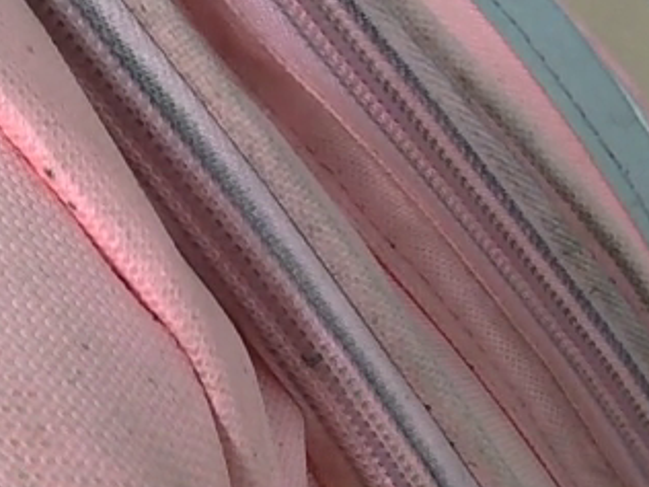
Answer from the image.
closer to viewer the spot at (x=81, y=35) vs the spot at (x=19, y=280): The spot at (x=19, y=280)
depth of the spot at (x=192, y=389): 0.073 metres
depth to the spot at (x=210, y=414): 0.074 metres
